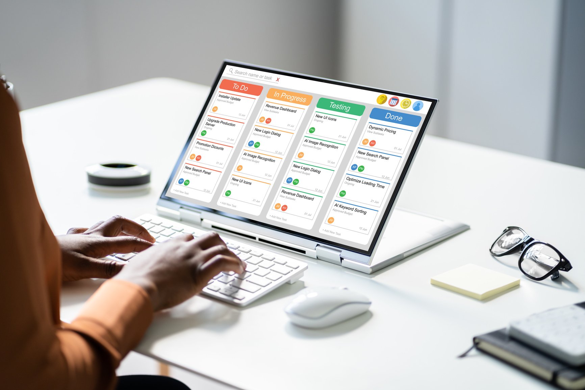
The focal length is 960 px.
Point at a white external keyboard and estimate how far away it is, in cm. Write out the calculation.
Position in the image: (230, 282)
Opposite edges: (135, 219), (293, 282)
Span in the image = √((293 - 135)² + (282 - 219)²) = 170 px
True span ≈ 20.8 cm
Distance from the camera = focal length × true span / span in the image = 960 × 20.8 / 170 = 117.5 cm
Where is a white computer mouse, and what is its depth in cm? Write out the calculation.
Position in the image: (325, 306)
Opposite edges: (284, 311), (371, 301)
Span in the image = √((371 - 284)² + (311 - 301)²) = 88 px
True span ≈ 9.7 cm
Distance from the camera = focal length × true span / span in the image = 960 × 9.7 / 88 = 105.8 cm
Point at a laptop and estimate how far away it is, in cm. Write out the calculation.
Position in the image: (298, 177)
Opposite edges: (166, 186), (409, 168)
Span in the image = √((409 - 166)² + (186 - 168)²) = 244 px
True span ≈ 32.6 cm
Distance from the camera = focal length × true span / span in the image = 960 × 32.6 / 244 = 128.3 cm
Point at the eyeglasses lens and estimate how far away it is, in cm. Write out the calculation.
Position in the image: (539, 260)
Opposite edges: (521, 267), (557, 253)
Span in the image = √((557 - 521)² + (267 - 253)²) = 39 px
True span ≈ 4.9 cm
Distance from the camera = focal length × true span / span in the image = 960 × 4.9 / 39 = 120.6 cm
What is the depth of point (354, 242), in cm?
120.7
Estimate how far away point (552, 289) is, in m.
1.170
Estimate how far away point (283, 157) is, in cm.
129.6
